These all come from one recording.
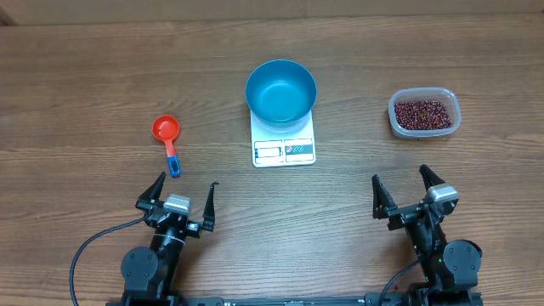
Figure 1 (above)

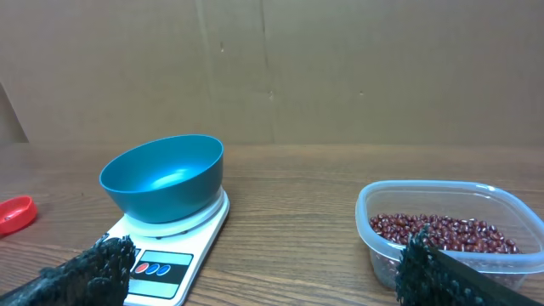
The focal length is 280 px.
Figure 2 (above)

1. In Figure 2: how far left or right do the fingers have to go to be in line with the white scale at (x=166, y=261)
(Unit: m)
0.122 metres left.
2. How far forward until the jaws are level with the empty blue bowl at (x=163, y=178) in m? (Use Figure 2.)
0.319 metres.
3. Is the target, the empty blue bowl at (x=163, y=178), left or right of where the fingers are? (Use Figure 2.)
Left.
